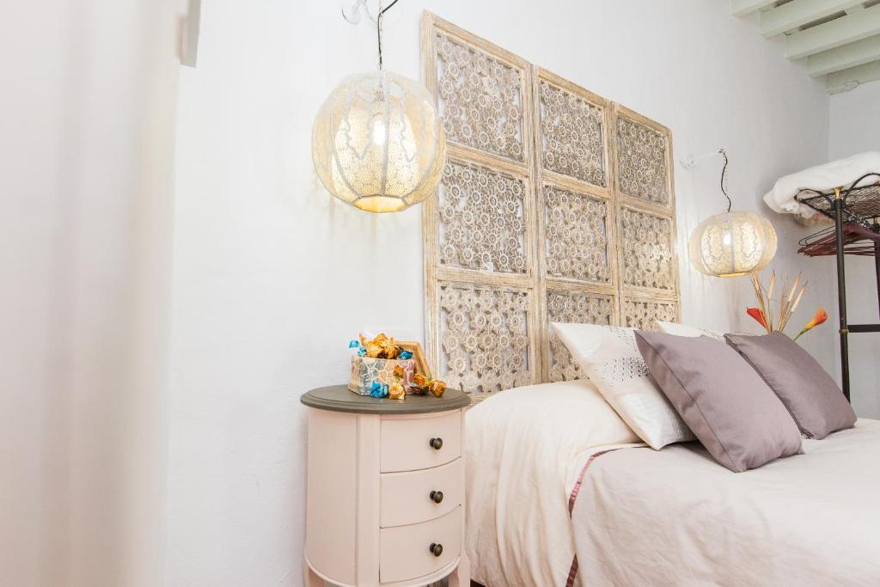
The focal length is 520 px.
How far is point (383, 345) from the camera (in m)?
1.395
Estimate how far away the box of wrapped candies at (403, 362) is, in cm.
137.2
